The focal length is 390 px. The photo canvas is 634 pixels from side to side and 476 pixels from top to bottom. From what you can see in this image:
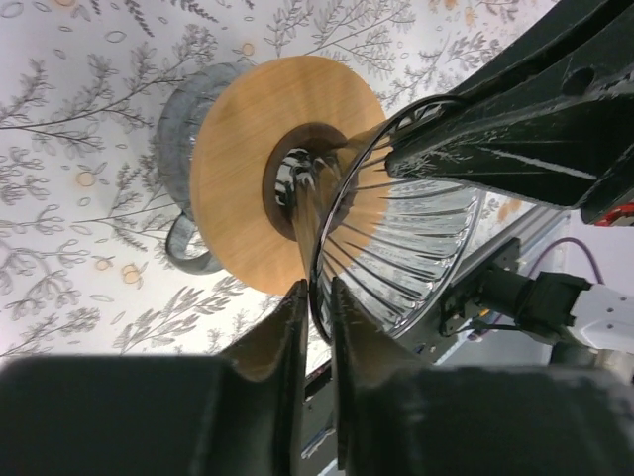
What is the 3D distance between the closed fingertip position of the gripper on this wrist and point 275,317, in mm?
47

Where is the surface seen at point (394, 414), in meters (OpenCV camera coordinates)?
(0.006, 0.014, 0.031)

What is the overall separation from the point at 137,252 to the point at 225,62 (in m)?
0.139

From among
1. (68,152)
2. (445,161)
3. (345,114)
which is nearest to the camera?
(445,161)

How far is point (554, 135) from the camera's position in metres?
0.140

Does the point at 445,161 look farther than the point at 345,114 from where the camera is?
No

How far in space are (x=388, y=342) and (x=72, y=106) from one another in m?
0.220

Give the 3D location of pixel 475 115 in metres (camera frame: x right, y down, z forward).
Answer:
(0.055, -0.045, 0.140)

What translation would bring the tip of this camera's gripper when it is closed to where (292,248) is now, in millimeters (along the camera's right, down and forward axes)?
(-13, -15, 49)

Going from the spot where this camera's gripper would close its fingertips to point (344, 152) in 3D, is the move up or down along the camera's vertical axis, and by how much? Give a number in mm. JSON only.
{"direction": "up", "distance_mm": 59}

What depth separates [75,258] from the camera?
9.20 inches

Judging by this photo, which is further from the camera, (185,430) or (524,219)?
(524,219)

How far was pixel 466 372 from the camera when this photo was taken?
0.033 meters

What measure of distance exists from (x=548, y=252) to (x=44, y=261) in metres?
0.772

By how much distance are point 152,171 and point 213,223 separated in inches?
4.27

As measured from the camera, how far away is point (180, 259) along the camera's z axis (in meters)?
0.276

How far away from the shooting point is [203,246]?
285mm

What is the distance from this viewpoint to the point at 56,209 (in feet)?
0.725

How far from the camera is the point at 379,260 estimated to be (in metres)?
0.206

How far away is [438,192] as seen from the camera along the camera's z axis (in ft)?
0.643

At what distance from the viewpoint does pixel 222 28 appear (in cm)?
25.0

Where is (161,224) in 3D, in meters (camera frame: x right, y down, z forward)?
(-0.109, -0.010, 0.261)

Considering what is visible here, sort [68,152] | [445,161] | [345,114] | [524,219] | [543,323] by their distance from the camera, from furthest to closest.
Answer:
1. [524,219]
2. [543,323]
3. [68,152]
4. [345,114]
5. [445,161]

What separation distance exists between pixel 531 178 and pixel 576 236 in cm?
72.1

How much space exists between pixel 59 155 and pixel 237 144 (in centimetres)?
12.2

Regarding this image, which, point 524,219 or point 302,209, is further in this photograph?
point 524,219

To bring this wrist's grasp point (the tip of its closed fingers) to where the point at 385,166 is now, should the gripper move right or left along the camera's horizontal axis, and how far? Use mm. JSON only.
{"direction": "right", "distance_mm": 30}
